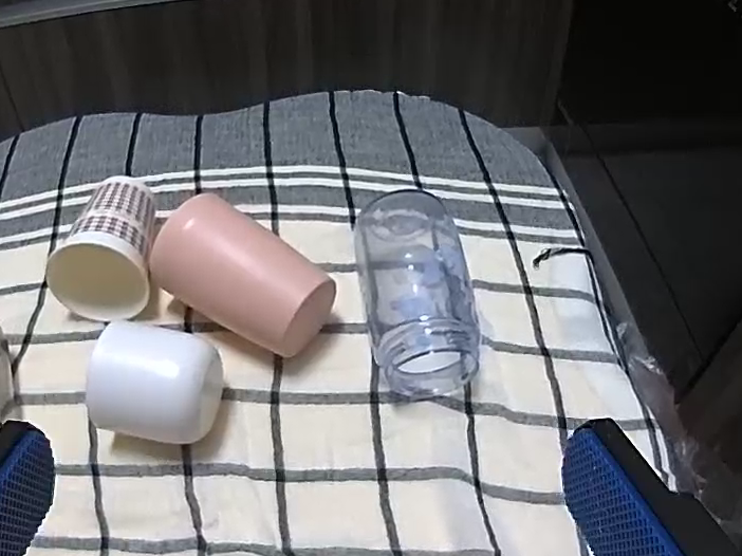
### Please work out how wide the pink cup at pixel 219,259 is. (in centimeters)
6.6 centimeters or so.

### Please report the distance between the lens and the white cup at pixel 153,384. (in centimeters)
About 34.4 centimeters.

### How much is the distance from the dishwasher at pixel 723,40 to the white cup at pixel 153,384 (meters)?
About 0.664 meters apart.

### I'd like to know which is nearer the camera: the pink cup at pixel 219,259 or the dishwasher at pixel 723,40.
Pretty sure it's the pink cup.

